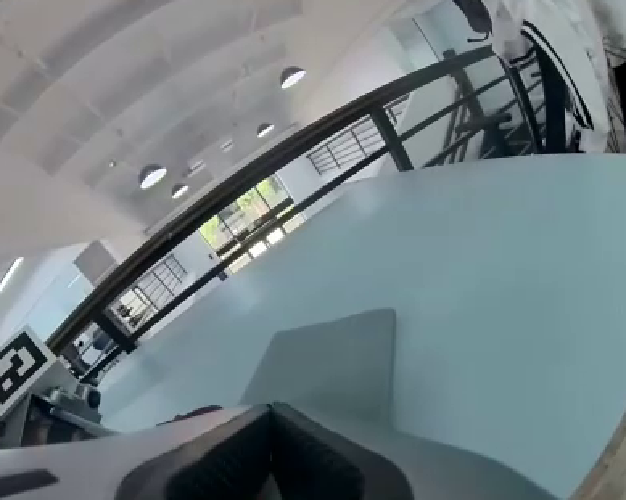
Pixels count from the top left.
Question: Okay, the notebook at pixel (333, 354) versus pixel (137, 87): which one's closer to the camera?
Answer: the notebook at pixel (333, 354)

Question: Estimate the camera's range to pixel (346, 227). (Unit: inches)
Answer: ~21.4 in

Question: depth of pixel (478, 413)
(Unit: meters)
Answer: ~0.117 m

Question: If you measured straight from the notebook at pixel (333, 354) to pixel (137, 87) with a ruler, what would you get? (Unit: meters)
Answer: ~4.879 m

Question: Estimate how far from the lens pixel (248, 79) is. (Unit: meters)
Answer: ~4.878 m

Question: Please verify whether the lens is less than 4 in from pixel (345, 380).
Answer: no

